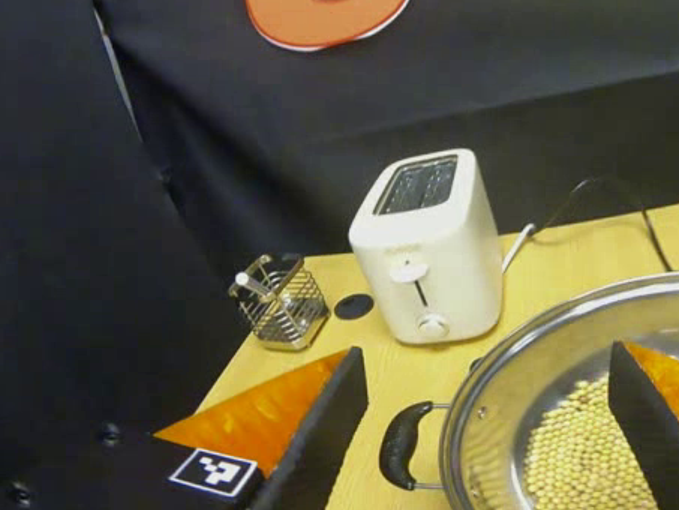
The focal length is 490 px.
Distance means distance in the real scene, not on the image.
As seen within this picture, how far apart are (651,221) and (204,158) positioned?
699mm

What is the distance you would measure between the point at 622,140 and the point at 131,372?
884 millimetres

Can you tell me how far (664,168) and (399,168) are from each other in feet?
1.311

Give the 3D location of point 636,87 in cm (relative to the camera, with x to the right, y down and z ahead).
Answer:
(40.0, -25.2, 52.3)

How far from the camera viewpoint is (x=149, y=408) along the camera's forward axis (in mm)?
762

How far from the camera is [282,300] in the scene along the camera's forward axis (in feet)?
1.713

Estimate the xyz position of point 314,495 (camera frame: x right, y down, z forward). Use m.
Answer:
(-0.011, 0.066, 0.103)

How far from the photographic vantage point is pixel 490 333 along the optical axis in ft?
1.590

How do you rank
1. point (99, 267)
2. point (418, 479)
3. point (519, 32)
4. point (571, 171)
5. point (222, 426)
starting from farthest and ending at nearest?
point (99, 267), point (571, 171), point (519, 32), point (418, 479), point (222, 426)

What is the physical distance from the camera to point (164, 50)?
0.693 meters

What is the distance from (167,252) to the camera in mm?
813

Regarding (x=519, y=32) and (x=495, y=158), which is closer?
(x=519, y=32)

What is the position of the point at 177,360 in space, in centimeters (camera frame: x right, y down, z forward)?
(-30.2, 22.4, 82.2)

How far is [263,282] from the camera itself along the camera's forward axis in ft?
1.836

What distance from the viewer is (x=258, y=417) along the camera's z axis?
0.116 m

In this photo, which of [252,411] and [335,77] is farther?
[335,77]

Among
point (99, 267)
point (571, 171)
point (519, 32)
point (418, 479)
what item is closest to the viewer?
point (418, 479)

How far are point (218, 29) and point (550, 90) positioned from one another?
0.517m

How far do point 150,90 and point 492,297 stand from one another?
0.656m

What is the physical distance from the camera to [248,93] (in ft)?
2.285

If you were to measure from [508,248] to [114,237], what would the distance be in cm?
60.7

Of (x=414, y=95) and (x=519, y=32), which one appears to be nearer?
(x=519, y=32)

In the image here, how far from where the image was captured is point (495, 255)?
54.4 cm
